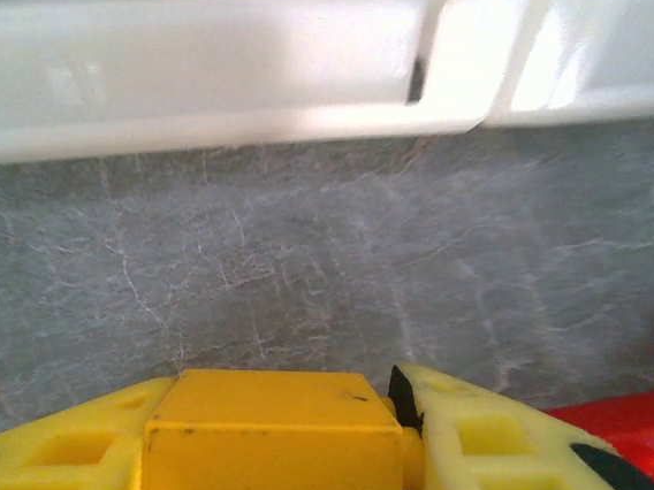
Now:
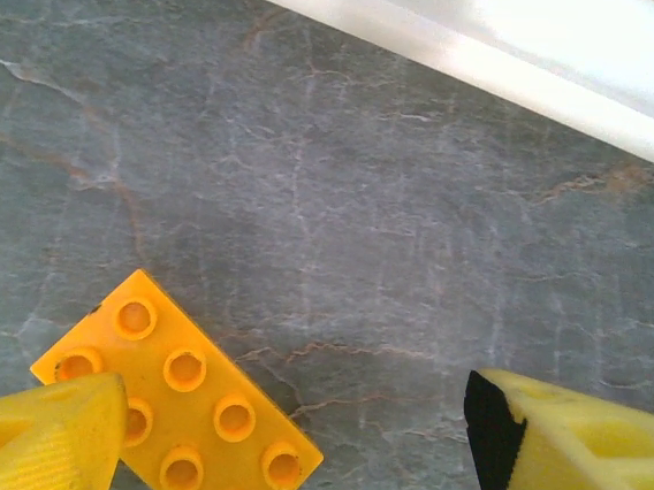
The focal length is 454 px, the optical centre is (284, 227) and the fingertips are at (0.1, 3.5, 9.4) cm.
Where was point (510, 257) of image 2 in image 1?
[391, 245]
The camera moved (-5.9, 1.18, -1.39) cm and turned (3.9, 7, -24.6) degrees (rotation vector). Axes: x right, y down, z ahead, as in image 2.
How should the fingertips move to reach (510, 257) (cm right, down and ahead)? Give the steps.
Same point in image 1: (391, 245)
Lens distortion: small
With the camera's turn undone = (391, 245) rotated by (-3.9, -7, 24.6) degrees = (313, 305)
Shift in x = 313 - 510 = -197 px
Pixels from centre = 313 - 284 = 29 px
Depth = (focal length × move right - pixels from centre × move ahead) / shift = (454 × (-5.9) - 29 × (-1.39)) / (-197) = (-2678.6 - (-40.31)) / (-197) = -2638.29 / (-197) = 13.4 cm
Right of the camera = (x - centre x) × depth / focal length = (510 - 284) × 13.4 / 454 = 6.7 cm
Down from the camera = (y - centre y) × depth / focal length = (257 - 227) × 13.4 / 454 = 0.9 cm
Offset = (right, down, depth) - fingertips = (6.7, 0.9, 13.4) - (0.1, 3.5, 9.4) = (6.6, -2.6, 4.0) cm
Would the fingertips close on that exact spot? no
